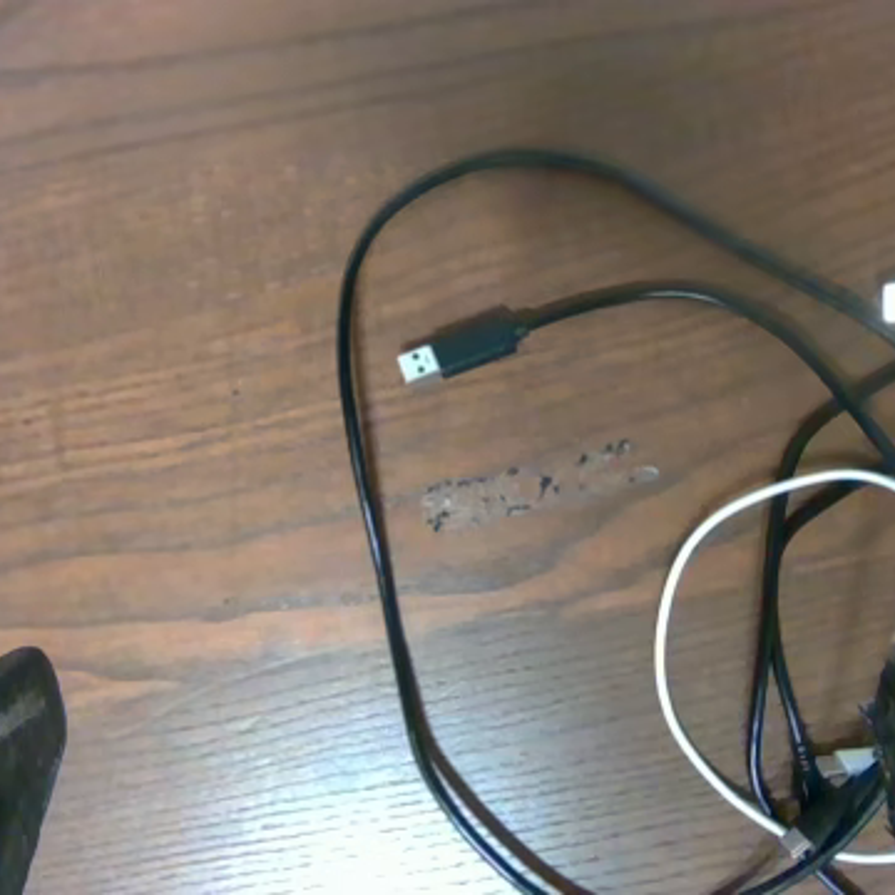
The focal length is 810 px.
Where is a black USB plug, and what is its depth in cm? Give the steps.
Position in the image: (486, 336)
Endpoints: (400, 369), (524, 324)
Size in pixels = √((524 - 400)² + (369 - 324)²) = 132 px
True size ≈ 4.6 cm
Distance = focal length · true size / size in pixels = 810 · 4.6 / 132 = 28.2 cm
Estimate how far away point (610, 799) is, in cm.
27.1
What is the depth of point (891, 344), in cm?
27.1
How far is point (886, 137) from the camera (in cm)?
27.5
